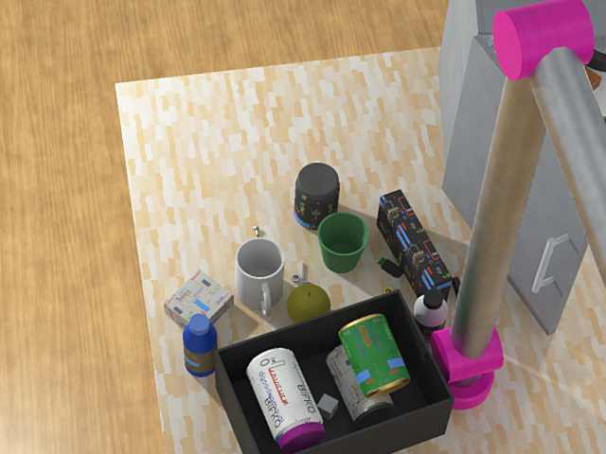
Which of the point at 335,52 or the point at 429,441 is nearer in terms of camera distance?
the point at 429,441

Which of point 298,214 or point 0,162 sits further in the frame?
point 0,162

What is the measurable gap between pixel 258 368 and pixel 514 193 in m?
0.524

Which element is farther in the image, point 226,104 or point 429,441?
point 226,104

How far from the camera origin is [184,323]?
7.381 ft

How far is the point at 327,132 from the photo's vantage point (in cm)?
248.2

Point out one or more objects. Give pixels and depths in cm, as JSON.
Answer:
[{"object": "jar", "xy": [315, 194], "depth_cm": 228.4}]

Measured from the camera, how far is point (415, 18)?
3.709m

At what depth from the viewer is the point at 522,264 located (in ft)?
7.384

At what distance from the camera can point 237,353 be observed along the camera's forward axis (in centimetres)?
213.0

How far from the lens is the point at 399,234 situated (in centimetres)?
228.3

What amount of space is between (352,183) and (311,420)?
526 millimetres

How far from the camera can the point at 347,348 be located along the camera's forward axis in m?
2.101

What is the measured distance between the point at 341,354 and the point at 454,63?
1.763 ft

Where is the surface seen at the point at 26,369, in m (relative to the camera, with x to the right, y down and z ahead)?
(-0.603, 0.312, 3.108)

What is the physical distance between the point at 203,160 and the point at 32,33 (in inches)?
53.39

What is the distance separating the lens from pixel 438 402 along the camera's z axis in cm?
206.9

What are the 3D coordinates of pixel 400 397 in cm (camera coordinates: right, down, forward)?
(15.0, 26.5, 220.2)
